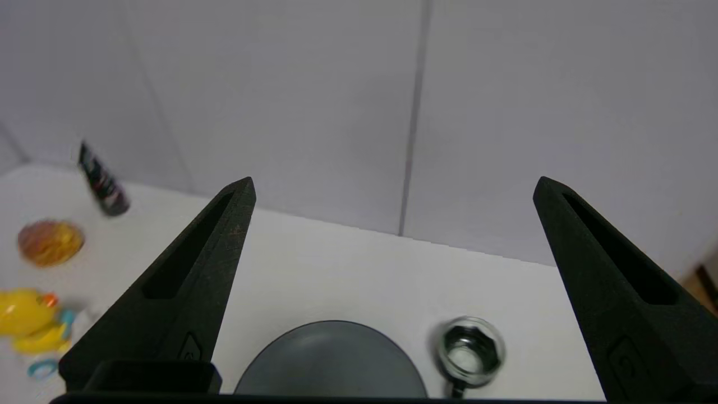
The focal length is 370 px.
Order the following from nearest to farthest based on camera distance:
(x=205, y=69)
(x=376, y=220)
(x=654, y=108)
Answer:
(x=654, y=108)
(x=205, y=69)
(x=376, y=220)

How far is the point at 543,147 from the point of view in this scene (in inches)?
18.29

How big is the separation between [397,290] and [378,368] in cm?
13.5

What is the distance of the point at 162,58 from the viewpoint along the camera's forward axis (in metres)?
0.518

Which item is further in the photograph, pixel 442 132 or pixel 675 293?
pixel 442 132

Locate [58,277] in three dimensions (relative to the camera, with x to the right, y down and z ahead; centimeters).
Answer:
(-45.9, 10.7, 54.8)

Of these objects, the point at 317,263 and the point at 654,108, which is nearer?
the point at 654,108

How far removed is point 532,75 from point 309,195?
37.7 cm

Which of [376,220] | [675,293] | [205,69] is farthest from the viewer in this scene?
[376,220]

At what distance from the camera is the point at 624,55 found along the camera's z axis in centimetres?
37.5

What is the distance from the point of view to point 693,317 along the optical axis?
74mm

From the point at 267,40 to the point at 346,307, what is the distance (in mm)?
379

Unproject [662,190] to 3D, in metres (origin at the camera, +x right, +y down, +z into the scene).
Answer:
(0.384, -0.021, 0.463)

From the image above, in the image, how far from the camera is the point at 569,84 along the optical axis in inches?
16.03

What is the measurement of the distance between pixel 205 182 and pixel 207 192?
2.8 centimetres

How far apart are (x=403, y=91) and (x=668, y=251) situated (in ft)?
1.462

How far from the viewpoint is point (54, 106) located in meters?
0.636

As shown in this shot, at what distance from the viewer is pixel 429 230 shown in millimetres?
617

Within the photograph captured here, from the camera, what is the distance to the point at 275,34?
17.87 inches

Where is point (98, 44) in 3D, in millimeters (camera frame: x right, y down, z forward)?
(-385, -238, 530)

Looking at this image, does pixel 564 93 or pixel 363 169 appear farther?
pixel 363 169

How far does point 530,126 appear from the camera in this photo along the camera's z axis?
450 mm

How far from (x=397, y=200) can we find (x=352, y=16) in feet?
0.899
